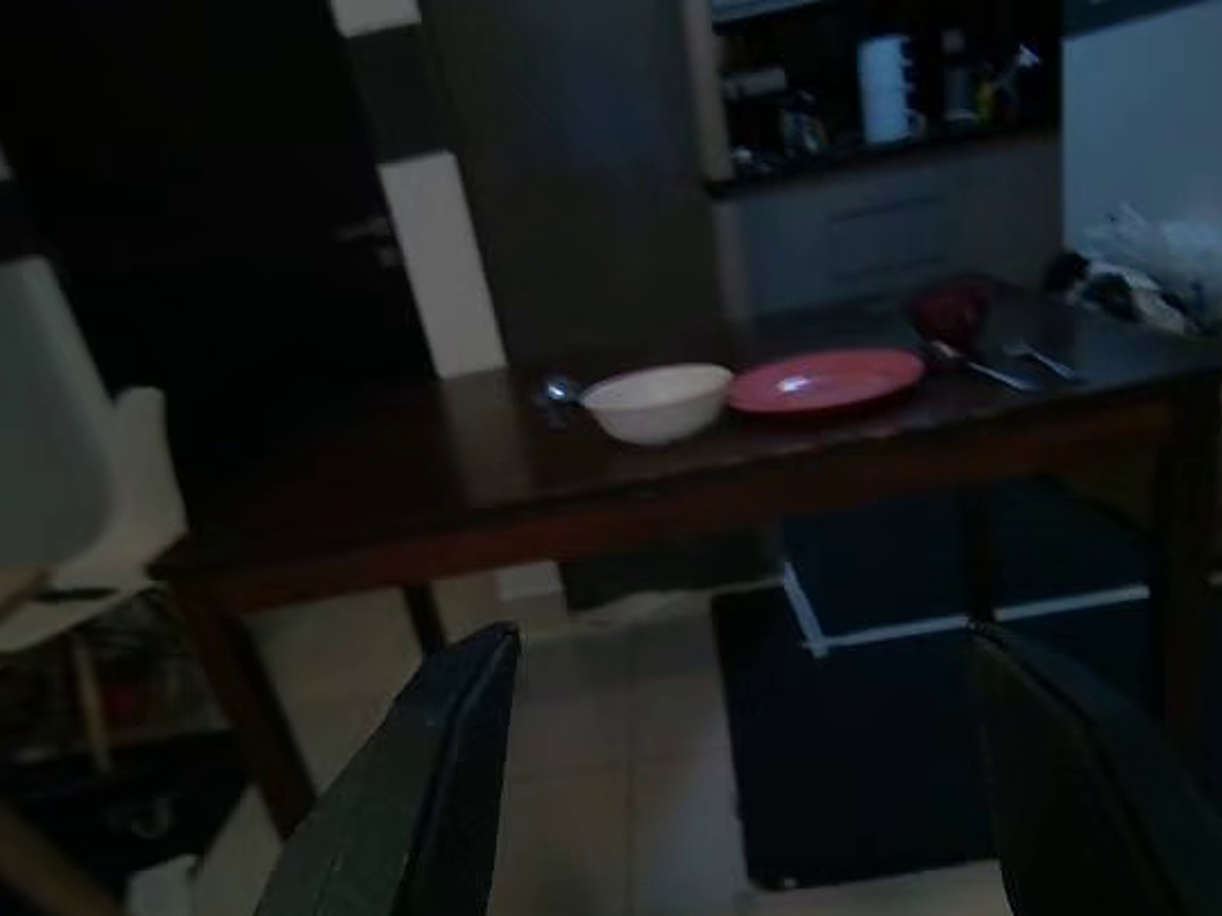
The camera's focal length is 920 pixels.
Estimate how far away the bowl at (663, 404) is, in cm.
87.1
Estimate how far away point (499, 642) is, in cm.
10.2
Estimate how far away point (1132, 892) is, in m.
0.073
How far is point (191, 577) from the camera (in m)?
0.863
